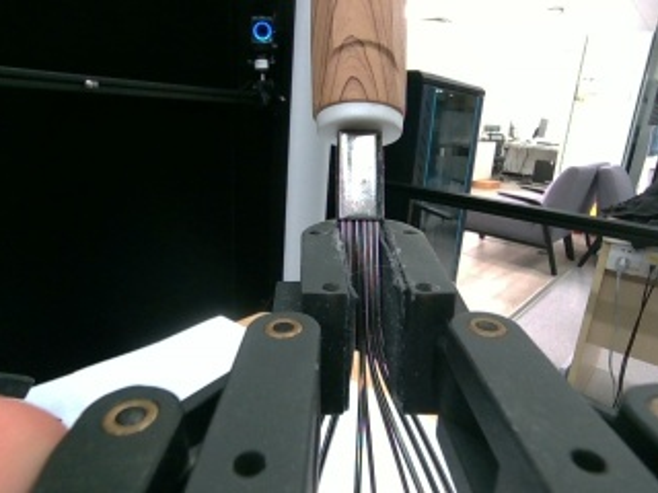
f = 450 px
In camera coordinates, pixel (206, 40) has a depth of 1292 mm.
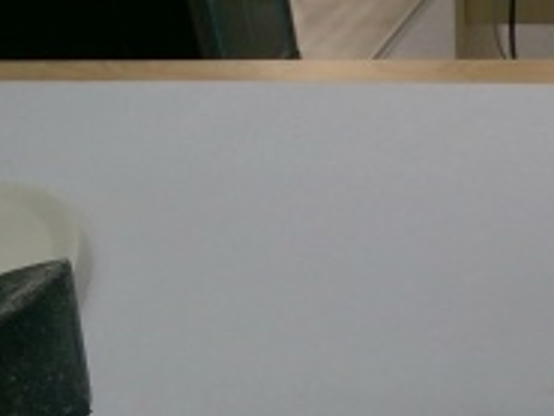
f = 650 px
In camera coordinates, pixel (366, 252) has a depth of 266 mm.
